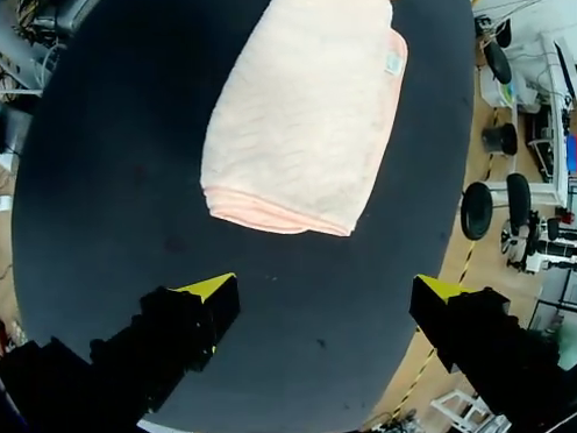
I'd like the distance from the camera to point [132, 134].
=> approximately 0.221 m
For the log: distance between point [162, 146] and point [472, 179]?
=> approximately 1.832 m
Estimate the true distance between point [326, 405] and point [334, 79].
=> approximately 0.499 m
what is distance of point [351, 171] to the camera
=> approximately 0.272 m
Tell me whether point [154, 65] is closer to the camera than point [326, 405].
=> yes
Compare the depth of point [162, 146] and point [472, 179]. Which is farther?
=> point [472, 179]
